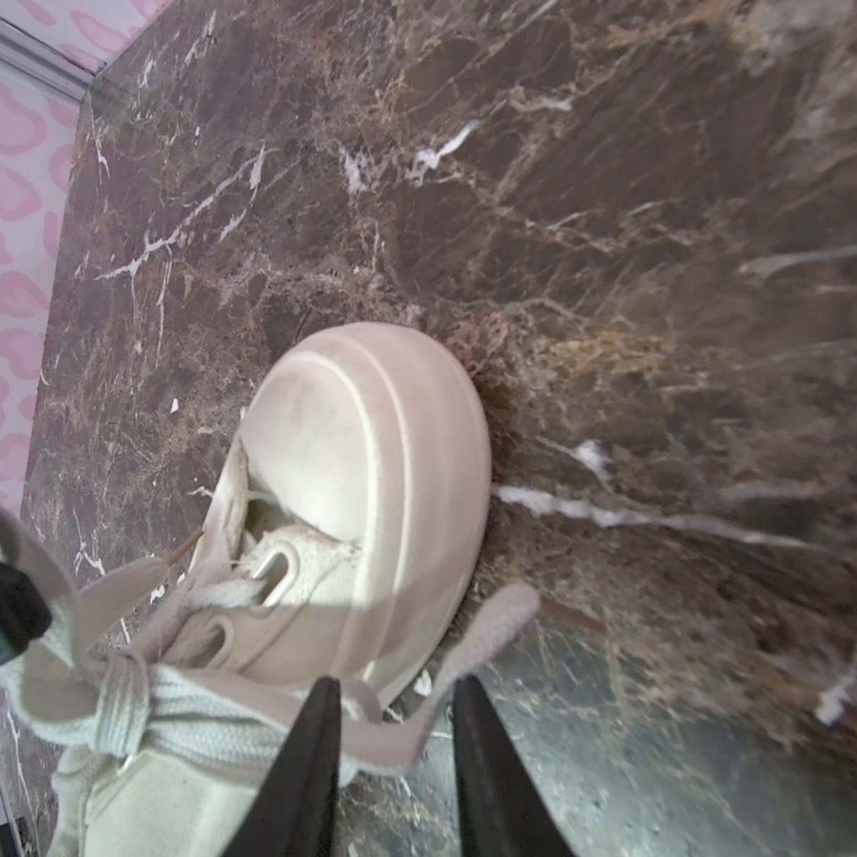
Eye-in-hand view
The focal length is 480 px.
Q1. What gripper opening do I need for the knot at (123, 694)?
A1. 1.4 cm.

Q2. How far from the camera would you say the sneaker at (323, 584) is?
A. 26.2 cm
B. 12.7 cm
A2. B.

